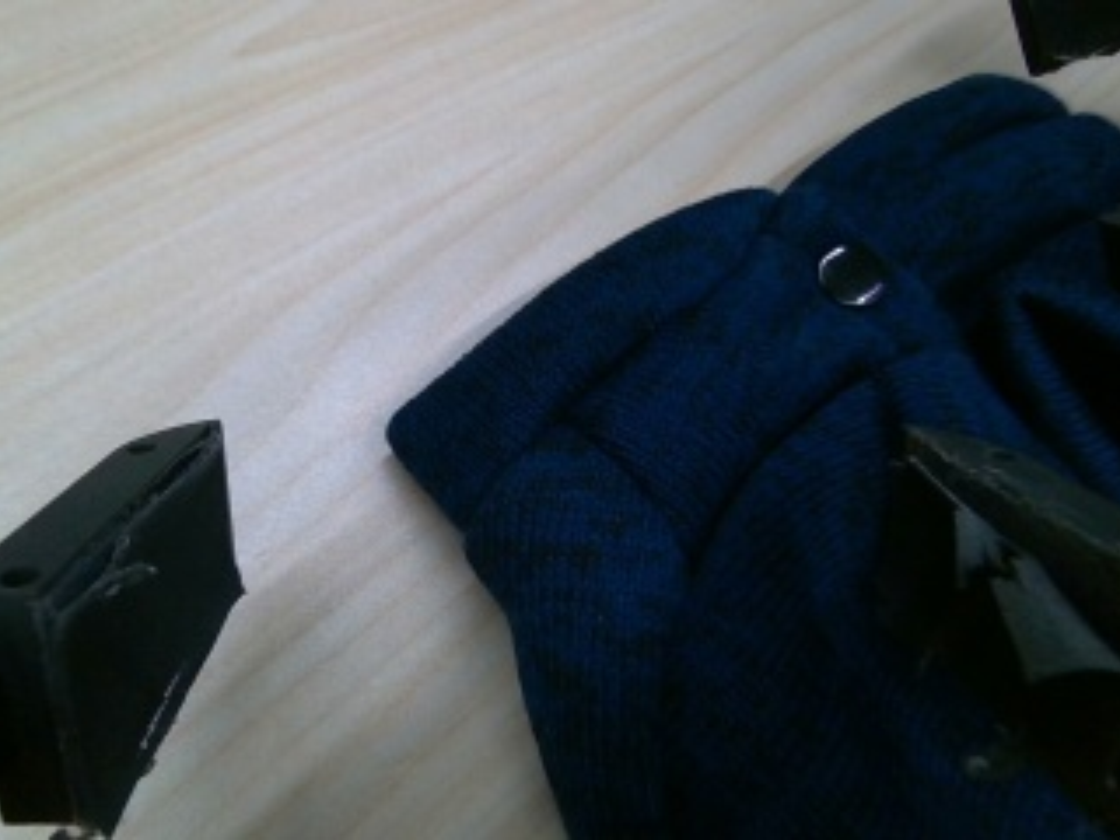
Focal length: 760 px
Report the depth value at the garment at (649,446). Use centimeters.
10.0 centimeters

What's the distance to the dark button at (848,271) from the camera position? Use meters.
0.124 meters

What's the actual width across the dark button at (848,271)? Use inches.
0.4 inches

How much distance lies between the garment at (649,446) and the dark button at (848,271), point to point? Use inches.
2.1 inches

